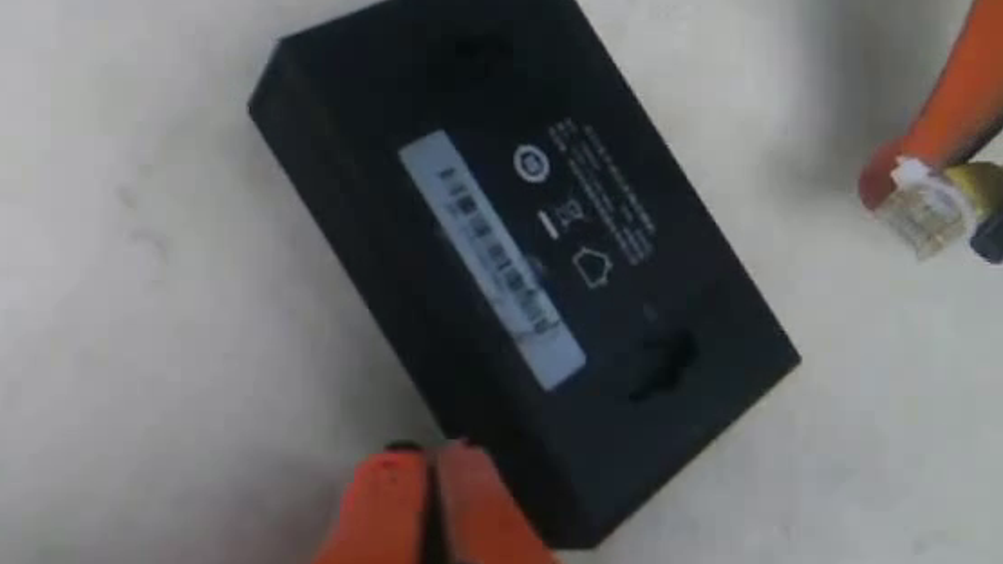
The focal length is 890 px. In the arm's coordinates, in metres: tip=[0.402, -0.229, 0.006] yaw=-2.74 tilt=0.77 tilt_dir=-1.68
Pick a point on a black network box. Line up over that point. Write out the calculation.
Black network box: pixel (526, 237)
Spot straight below the gripper: (378, 510)
Offset right in the picture ≈ 0.012 m
Offset up in the picture ≈ 0.037 m
Picture right, in the arm's axes = (cos(yaw), sin(yaw)) = (cos(-2.74), sin(-2.74)) = (-0.920, -0.391)
Picture up, in the arm's axes = (-sin(yaw), cos(yaw)) = (0.391, -0.920)
Move = offset right * picture right + offset up * picture up = 0.012 * (-0.920, -0.391) + 0.037 * (0.391, -0.920) = (0.003, -0.039) m
New position = tip + move = (0.402, -0.229) + (0.003, -0.039) = (0.405, -0.268) m
Length of the move = sqrt(0.003^2 + (-0.039)^2) = 0.039 m
Lined up to begin with (within 0.02 m)? 0.039 >= 0.02, so no
